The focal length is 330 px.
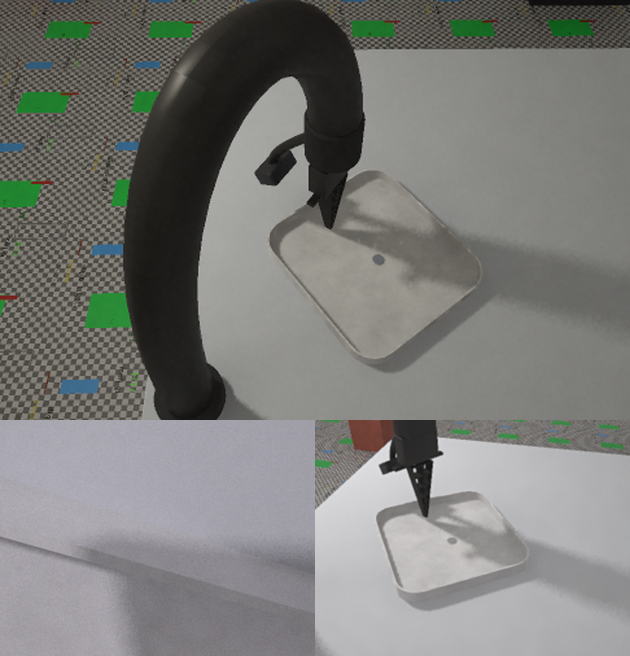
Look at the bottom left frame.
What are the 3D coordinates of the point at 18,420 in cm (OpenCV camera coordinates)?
(-3.2, -2.7, 7.4)

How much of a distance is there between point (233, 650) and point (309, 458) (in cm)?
6.4

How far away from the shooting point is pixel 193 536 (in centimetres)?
9.2

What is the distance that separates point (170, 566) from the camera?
0.072 metres

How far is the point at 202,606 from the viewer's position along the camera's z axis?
0.100 m

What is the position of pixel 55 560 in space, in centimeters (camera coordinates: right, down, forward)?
(-2.8, 0.6, 8.9)

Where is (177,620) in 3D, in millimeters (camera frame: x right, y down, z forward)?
(6, 26, 102)

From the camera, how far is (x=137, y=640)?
0.105 meters

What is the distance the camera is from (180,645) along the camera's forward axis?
10.7 centimetres

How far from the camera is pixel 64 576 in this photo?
0.091m

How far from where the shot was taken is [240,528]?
0.300ft

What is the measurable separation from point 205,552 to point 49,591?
46 mm

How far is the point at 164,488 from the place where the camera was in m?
0.084

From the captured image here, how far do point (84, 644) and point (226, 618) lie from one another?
4.7 centimetres

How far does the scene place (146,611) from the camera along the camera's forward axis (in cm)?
9.9
